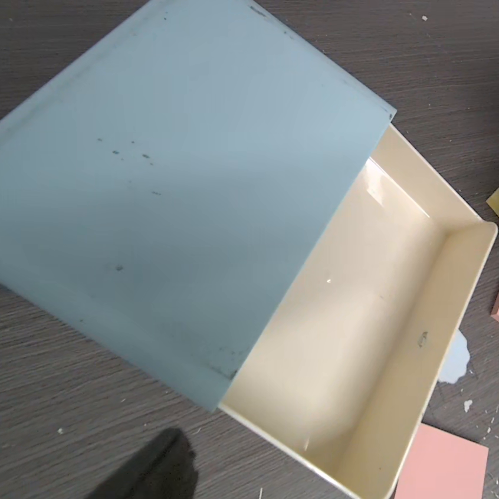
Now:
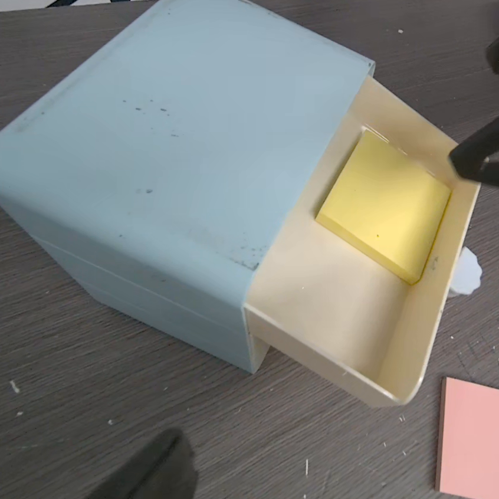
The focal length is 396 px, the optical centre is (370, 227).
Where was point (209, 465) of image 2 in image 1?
hidden
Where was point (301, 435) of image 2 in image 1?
[258, 463]
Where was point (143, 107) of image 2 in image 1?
[122, 150]
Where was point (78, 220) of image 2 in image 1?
[31, 294]
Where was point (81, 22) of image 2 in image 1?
out of view
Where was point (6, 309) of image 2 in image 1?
out of view
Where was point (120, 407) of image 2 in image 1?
[72, 416]
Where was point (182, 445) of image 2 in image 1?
on the gripper
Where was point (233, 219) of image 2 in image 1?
[214, 310]
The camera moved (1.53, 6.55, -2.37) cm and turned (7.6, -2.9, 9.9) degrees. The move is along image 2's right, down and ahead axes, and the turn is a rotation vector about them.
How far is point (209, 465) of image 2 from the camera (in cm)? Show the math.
Same point in image 1: hidden, so can't triangulate
Estimated depth ≈ 27.2 cm
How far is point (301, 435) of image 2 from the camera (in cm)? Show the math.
Same point in image 1: (258, 463)
Lens distortion: small, but non-square pixels can throw off triangulation
Estimated depth ≈ 29.2 cm
